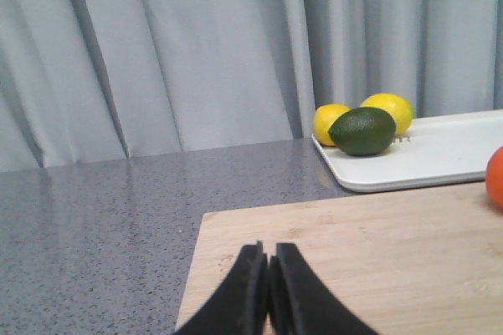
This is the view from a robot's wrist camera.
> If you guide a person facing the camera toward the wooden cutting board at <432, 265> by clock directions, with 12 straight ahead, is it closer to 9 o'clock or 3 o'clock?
9 o'clock
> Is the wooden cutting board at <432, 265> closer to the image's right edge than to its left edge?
yes
